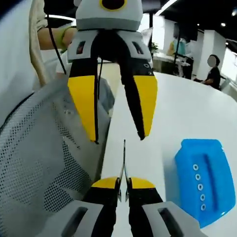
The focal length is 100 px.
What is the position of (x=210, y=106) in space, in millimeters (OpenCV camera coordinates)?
(449, -72, 366)

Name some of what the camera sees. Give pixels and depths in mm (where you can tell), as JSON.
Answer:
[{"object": "tweezers", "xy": [124, 155]}, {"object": "blue container", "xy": [220, 172]}, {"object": "person", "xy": [213, 75]}, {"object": "white table", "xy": [175, 109], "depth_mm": 326}]

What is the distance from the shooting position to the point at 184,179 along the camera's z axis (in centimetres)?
13.3

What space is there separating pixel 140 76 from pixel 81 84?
0.047 m

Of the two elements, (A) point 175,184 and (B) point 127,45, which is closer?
(B) point 127,45

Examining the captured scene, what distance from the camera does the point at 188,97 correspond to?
40.9 centimetres

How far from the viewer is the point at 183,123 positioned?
0.897ft

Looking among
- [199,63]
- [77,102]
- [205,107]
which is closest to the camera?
[77,102]

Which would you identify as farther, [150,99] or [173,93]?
[173,93]

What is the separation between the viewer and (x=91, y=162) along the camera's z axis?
20.9 centimetres

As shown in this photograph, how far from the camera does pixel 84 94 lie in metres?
0.065

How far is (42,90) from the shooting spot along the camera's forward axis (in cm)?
14.2

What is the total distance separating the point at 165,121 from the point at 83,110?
0.268m

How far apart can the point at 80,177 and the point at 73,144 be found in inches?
2.81

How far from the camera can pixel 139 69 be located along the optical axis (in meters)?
0.082

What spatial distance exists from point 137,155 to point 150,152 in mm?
30

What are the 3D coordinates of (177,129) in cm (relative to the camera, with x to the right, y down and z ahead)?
(16.5, 2.9, 25.6)

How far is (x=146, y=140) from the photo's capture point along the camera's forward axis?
0.231m
